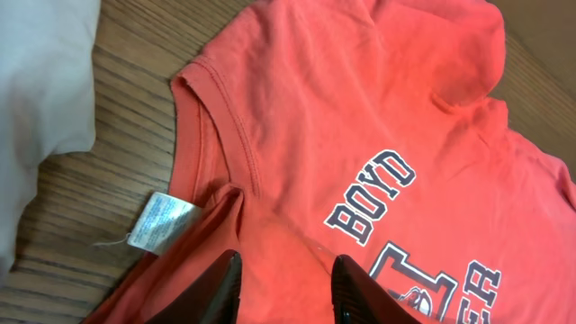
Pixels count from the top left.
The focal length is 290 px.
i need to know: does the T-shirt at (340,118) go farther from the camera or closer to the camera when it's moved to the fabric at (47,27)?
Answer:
closer
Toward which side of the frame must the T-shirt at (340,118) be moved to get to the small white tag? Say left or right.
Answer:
left
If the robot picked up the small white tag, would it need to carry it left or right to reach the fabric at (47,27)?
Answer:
left
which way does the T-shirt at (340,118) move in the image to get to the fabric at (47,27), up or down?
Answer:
up
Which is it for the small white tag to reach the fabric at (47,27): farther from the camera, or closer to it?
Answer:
closer
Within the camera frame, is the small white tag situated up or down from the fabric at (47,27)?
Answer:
down
